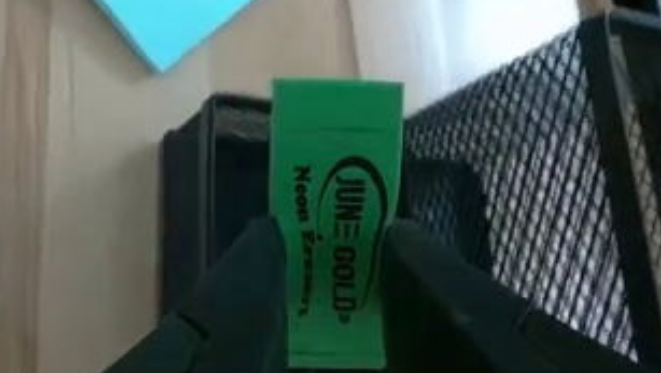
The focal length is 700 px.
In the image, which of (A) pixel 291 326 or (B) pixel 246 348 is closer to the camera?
(B) pixel 246 348

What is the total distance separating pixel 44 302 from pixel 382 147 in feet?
0.33

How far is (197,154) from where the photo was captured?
0.16 meters

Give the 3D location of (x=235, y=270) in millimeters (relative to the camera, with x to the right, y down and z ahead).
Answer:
(-12, 10, 85)

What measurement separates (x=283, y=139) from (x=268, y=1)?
0.12 meters

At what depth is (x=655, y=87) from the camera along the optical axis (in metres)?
0.14

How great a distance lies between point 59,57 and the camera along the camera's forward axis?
175 mm

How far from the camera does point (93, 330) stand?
166 millimetres

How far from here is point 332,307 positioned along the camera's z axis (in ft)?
0.36

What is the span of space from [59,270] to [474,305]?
0.12 metres

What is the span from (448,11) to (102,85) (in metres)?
0.13

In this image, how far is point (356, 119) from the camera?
10.1 cm

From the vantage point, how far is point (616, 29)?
0.437ft

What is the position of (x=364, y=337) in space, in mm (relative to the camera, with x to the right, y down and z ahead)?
(5, 23, 111)

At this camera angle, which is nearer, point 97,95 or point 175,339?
point 175,339

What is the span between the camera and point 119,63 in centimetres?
18.3

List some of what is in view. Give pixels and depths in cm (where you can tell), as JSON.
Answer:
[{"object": "black mesh organizer", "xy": [608, 212]}, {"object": "green eraser", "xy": [336, 225], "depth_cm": 10.4}]
